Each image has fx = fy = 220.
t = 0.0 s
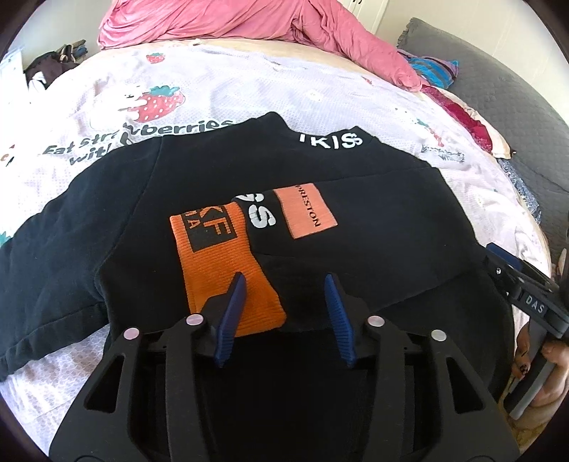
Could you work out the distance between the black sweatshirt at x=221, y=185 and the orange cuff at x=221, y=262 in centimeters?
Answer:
~6.4 cm.
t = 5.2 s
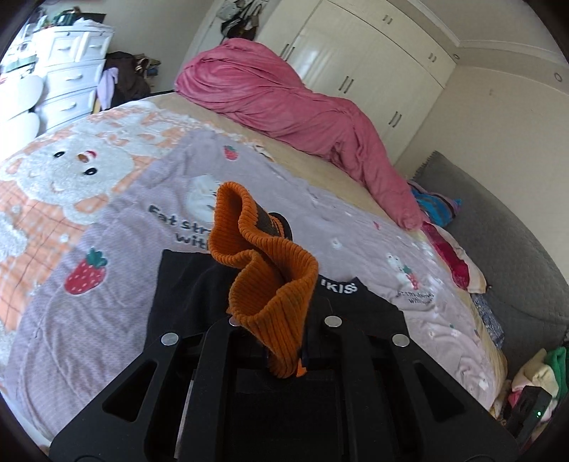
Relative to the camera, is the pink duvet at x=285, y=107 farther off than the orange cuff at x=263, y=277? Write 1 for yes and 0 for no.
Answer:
1
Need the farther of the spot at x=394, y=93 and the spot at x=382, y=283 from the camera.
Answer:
The spot at x=394, y=93.
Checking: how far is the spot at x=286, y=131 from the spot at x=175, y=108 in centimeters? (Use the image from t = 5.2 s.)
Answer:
~56.5 cm.
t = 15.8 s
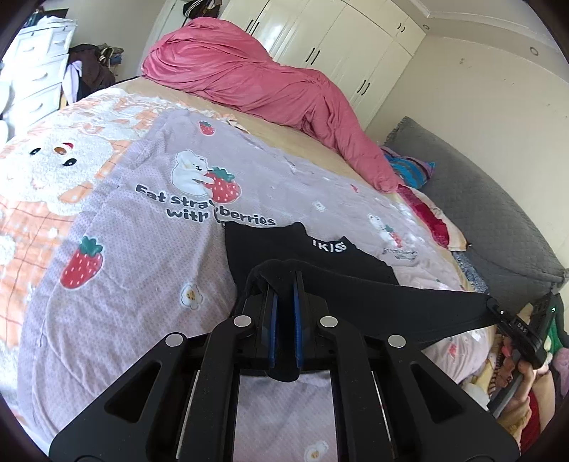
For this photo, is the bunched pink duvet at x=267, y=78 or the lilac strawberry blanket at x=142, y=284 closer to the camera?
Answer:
The lilac strawberry blanket.
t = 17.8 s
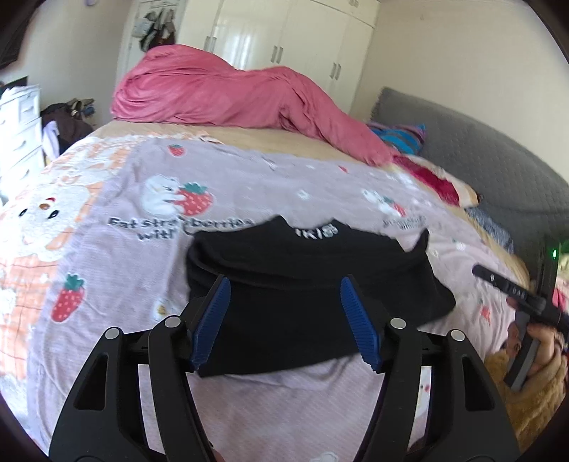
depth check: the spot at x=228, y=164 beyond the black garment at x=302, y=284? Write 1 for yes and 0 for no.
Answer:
1
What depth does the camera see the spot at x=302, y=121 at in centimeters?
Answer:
~120.4 cm.
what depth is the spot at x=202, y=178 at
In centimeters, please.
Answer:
~47.7 cm.
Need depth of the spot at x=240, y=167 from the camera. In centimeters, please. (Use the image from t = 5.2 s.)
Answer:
~58.0 cm.
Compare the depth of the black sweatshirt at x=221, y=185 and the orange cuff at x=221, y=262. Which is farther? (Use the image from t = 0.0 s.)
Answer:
The black sweatshirt.
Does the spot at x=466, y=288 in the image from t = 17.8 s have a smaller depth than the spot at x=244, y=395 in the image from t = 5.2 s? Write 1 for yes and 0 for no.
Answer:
0
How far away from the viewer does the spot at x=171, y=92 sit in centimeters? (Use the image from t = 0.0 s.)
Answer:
~25.5 cm.
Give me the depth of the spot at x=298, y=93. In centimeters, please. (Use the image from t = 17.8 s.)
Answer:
~111.6 cm.
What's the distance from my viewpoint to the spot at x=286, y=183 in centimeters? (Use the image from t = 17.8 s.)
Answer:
~54.8 cm.
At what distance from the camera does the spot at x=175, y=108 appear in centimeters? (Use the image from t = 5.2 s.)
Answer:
~77.5 cm.
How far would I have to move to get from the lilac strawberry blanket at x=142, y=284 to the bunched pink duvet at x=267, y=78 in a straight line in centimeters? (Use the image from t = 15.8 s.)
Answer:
~109.7 cm.
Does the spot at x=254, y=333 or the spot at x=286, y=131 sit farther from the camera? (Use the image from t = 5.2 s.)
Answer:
The spot at x=286, y=131.
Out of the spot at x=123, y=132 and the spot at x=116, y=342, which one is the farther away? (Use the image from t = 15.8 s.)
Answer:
The spot at x=123, y=132.
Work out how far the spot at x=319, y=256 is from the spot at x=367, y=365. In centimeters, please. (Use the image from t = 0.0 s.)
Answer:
~9.2 cm.
